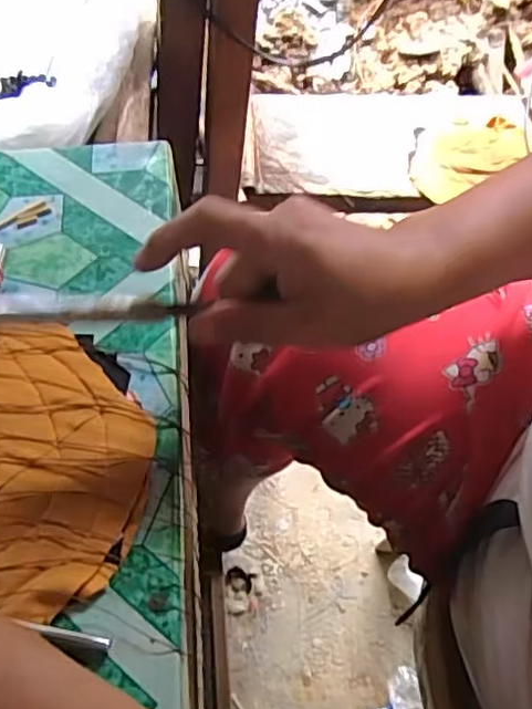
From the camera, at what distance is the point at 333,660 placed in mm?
841

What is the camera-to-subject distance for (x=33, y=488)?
12.74 inches

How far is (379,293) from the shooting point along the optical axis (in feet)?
1.006

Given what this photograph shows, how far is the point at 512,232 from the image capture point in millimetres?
335

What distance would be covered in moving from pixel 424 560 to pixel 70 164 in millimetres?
364

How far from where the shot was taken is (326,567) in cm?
89.9

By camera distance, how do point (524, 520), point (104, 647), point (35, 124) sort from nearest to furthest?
1. point (104, 647)
2. point (524, 520)
3. point (35, 124)

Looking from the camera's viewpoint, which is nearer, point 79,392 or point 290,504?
point 79,392

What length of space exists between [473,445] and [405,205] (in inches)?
20.40

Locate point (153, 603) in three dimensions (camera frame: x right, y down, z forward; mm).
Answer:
(-54, 118, 304)

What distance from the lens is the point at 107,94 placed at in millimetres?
575

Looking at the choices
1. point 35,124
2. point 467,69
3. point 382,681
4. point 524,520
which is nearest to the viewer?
point 524,520

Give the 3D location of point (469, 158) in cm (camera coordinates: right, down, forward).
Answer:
(26.5, -25.6, 88.9)

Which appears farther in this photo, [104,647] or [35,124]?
[35,124]

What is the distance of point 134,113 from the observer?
0.584m

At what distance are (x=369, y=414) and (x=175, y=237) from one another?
201mm

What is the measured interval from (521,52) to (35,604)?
1261 mm

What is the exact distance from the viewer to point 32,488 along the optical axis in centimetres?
32.4

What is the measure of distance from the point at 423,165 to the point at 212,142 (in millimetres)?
314

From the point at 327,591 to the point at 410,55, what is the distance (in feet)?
3.035

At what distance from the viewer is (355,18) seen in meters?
1.232

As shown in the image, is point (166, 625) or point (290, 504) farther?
point (290, 504)

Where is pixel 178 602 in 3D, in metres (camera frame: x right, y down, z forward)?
(-0.042, 0.118, 0.306)
